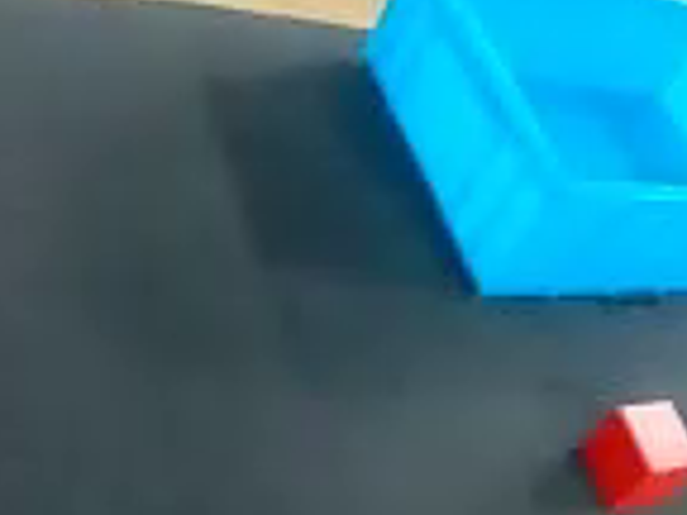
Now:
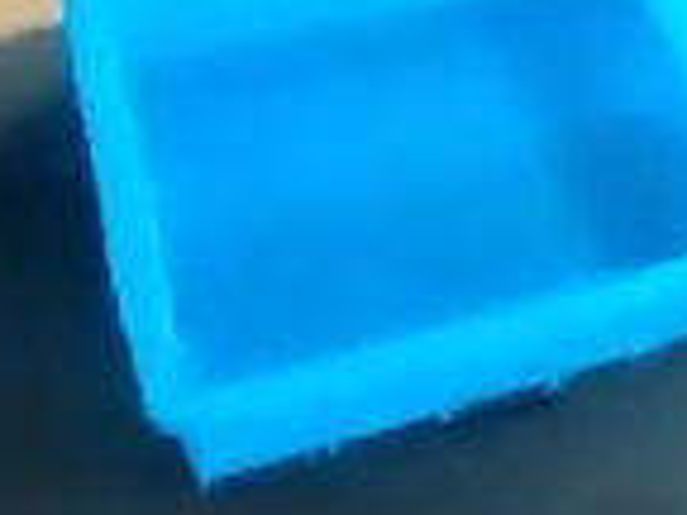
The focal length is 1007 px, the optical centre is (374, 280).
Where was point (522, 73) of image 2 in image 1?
[609, 132]
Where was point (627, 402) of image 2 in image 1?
out of view
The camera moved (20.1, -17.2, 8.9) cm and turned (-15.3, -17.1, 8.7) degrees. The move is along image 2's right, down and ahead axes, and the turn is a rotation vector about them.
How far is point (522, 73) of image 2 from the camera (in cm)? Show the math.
Same point in image 1: (609, 132)
Lens distortion: small
With the camera's turn undone = (609, 132) rotated by (15.3, 17.1, -8.7) degrees = (946, -272)
Shift in x = 946 - 522 = 424 px
Pixels from centre = 946 - 374 = 572 px
Depth = (focal length × move right - pixels from centre × move ahead) / shift = (1007 × 20.1 - 572 × 8.9) / 424 = (20240.7 - 5090.8) / 424 = 15149.9 / 424 = 35.7 cm
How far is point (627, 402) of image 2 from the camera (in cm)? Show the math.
Same point in image 1: out of view, so can't triangulate
Depth ≈ 30.1 cm
